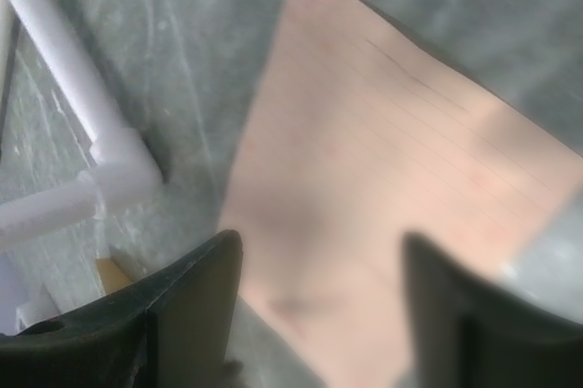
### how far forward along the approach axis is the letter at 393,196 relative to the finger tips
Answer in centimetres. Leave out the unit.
4.5

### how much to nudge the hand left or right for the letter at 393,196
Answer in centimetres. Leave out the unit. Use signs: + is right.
2.9

